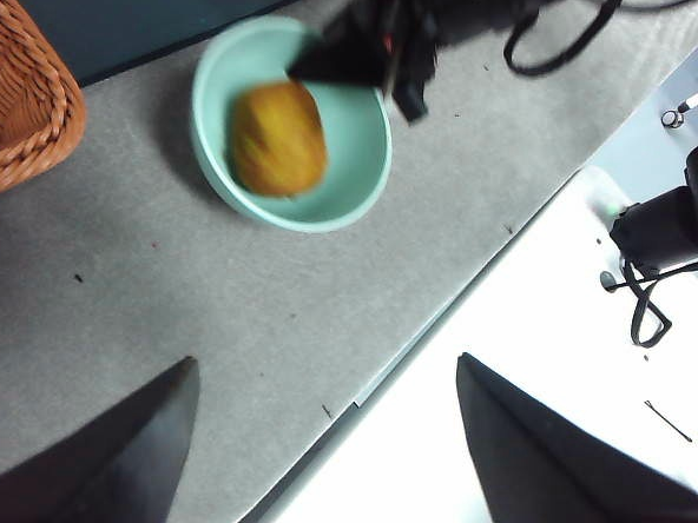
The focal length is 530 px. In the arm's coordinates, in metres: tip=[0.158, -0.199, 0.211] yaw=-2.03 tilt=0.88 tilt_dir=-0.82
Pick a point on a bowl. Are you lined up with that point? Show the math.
Bowl: pixel (251, 54)
Going straight down, the gripper lands at: (190, 444)
Gap right in the image ~ 0.003 m
Gap up in the image ~ 0.218 m
Image right, in the arm's axes = (cos(yaw), sin(yaw)) = (cos(-2.03), sin(-2.03)) = (-0.443, -0.896)
Image up, in the arm's axes = (-sin(yaw), cos(yaw)) = (0.896, -0.443)
Move = gap right * image right + gap up * image up = 0.003 * (-0.443, -0.896) + 0.218 * (0.896, -0.443) = (0.194, -0.099) m
New position = tip + move = (0.158, -0.199) + (0.194, -0.099) = (0.352, -0.298) m
Length of the move = sqrt(0.194**2 + (-0.099)**2) = 0.218 m
Lined up (within 0.02 m)? 0.218 >= 0.02, so no
